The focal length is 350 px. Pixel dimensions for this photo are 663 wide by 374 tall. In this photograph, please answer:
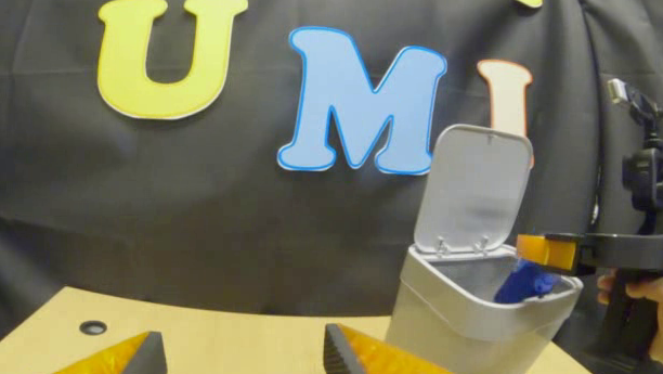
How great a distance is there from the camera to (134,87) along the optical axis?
0.60 metres

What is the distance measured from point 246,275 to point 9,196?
2.082ft

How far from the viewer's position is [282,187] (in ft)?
2.35

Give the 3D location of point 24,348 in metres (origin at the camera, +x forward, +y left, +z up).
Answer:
(0.392, 0.546, -0.365)

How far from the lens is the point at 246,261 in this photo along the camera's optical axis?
2.432 ft

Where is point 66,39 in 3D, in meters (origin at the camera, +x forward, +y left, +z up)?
(0.527, 0.551, 0.375)

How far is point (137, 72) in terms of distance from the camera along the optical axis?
592mm

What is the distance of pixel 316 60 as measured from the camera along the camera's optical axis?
2.201 feet

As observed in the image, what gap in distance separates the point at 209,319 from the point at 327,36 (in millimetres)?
752

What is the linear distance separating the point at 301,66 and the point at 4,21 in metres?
0.75

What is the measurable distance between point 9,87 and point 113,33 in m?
0.31

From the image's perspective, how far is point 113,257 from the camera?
67.0 centimetres

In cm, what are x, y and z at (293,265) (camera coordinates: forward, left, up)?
(76.7, 8.2, -20.1)

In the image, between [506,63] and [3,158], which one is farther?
[506,63]

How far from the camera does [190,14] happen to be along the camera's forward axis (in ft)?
1.97

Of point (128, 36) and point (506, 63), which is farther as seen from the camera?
point (506, 63)

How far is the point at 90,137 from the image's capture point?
59.2cm

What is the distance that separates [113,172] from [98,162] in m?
0.04

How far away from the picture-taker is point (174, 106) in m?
0.63

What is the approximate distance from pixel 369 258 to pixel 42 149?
81.3cm
